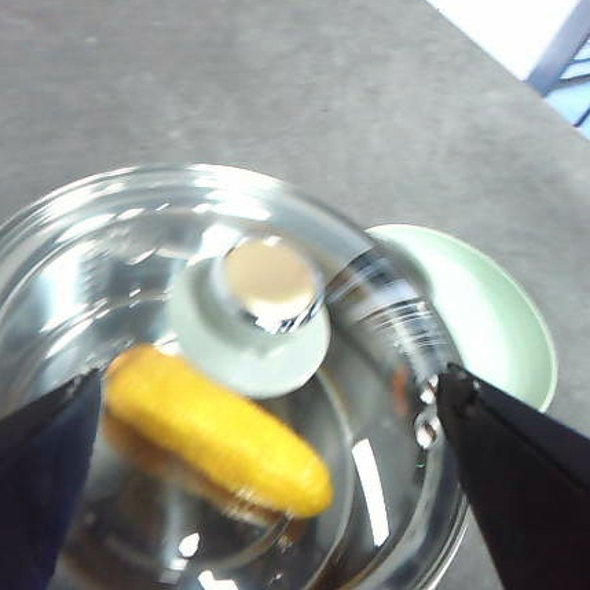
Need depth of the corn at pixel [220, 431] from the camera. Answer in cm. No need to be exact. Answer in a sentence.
Measured from the camera, the corn at pixel [220, 431] is 24 cm away.

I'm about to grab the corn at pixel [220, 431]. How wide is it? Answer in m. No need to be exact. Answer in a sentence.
The width of the corn at pixel [220, 431] is 0.04 m.

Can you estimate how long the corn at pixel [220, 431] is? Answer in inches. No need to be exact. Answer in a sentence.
In the real world, the longest dimension of the corn at pixel [220, 431] is about 4 in.

